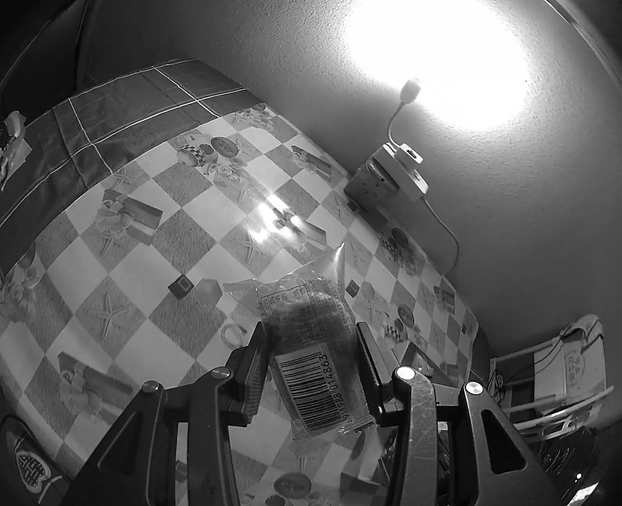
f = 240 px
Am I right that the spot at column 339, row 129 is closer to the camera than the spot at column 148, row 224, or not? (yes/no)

No

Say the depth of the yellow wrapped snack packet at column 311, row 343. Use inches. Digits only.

4.1

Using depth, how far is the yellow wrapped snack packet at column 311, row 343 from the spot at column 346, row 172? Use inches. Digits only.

17.9

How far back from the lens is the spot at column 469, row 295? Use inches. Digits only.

21.7

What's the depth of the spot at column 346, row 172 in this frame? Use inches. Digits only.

19.0

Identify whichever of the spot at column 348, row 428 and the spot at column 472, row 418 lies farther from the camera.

spot at column 348, row 428

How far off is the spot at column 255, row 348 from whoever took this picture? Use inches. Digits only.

3.7

